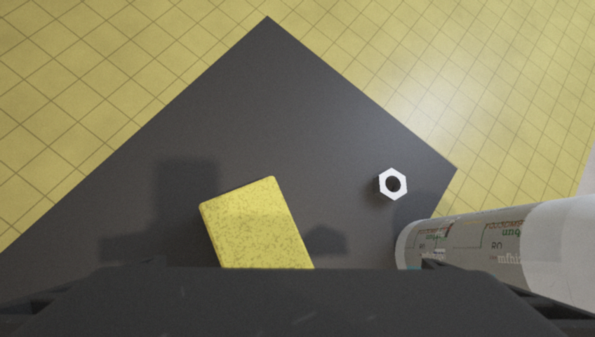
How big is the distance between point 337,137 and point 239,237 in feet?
0.44

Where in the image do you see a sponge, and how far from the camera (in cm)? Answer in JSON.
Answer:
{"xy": [255, 228], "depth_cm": 20.3}

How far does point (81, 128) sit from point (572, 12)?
614 millimetres

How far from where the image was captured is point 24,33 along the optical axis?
0.24 meters

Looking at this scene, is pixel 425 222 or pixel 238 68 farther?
pixel 238 68

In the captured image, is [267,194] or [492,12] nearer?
[267,194]

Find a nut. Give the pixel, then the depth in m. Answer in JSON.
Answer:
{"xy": [396, 182], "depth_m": 0.271}

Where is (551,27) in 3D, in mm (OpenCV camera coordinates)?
(339, -188, 387)

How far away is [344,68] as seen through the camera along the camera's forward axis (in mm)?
301

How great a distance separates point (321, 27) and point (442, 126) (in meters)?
0.17

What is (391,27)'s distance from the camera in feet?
1.08

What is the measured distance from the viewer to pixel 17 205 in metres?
0.21

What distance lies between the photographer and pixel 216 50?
0.28 metres

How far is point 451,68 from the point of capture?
0.33 metres

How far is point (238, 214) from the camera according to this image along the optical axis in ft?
0.67

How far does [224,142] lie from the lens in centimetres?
25.4

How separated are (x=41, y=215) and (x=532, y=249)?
12.20 inches

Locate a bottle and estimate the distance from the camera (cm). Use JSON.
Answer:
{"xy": [515, 246], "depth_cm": 14.9}

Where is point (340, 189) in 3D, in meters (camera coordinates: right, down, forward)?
(0.039, 0.019, 0.265)

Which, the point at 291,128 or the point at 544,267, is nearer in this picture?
the point at 544,267
